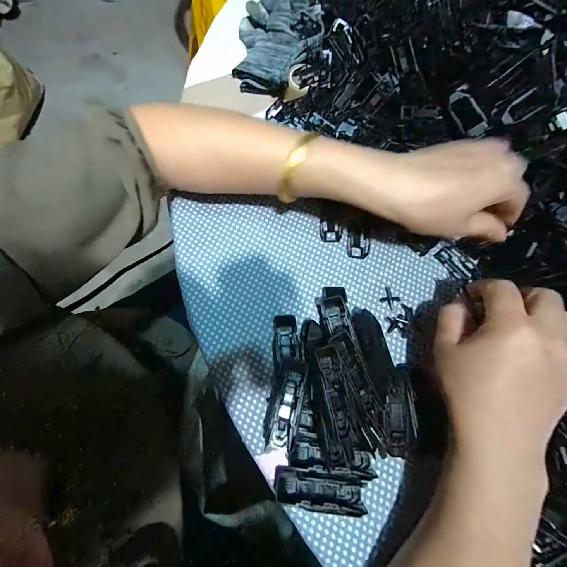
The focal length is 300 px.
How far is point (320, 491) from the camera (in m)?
0.22
